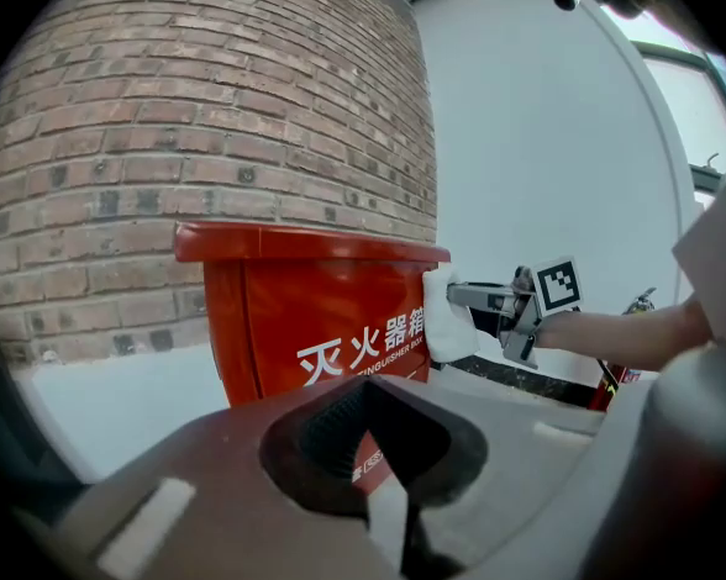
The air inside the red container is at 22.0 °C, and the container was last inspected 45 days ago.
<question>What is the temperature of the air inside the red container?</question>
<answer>The air inside the red container is at 22.0 °C.</answer>
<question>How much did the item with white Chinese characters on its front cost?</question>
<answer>Can't tell from the photo</answer>
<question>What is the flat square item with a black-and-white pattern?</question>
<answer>It is a printed marker tag, similar to a QR code.</answer>
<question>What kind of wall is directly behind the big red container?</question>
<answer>A brick wall</answer>
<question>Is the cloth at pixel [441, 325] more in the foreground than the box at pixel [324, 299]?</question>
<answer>Nope.</answer>
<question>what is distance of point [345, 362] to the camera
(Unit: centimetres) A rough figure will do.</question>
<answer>Approx. 19 cm.</answer>
